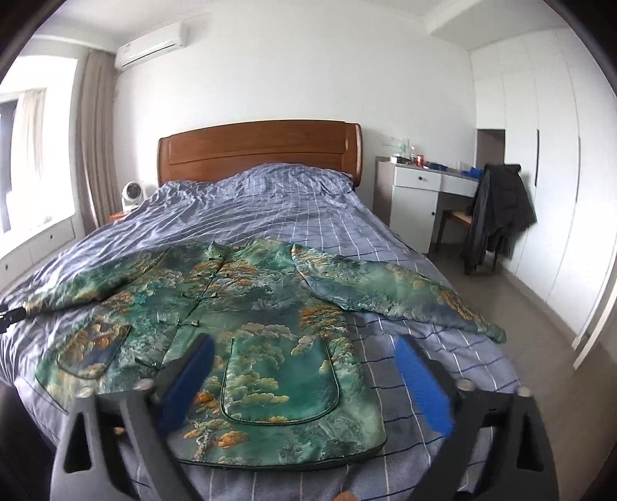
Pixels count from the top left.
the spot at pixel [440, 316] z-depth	0.37 m
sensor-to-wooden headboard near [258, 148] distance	1.76 m
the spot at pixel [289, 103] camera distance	1.70 m
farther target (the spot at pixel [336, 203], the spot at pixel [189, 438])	The spot at pixel [336, 203]
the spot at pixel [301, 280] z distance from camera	0.50 m
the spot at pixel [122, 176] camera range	1.90 m
